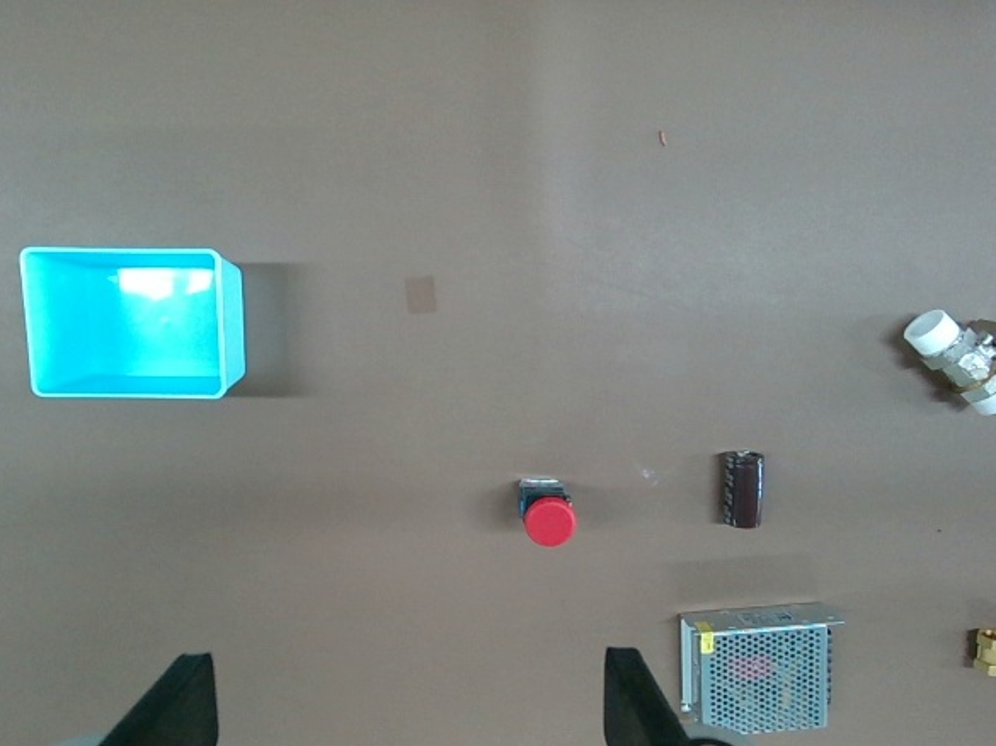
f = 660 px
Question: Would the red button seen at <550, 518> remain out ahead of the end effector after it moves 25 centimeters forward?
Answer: yes

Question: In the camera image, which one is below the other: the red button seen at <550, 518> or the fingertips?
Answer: the fingertips

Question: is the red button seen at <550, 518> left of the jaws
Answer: no

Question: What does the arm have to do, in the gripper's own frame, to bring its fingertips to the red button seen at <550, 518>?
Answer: 8.3 centimeters right, 4.8 centimeters down, 34.8 centimeters forward

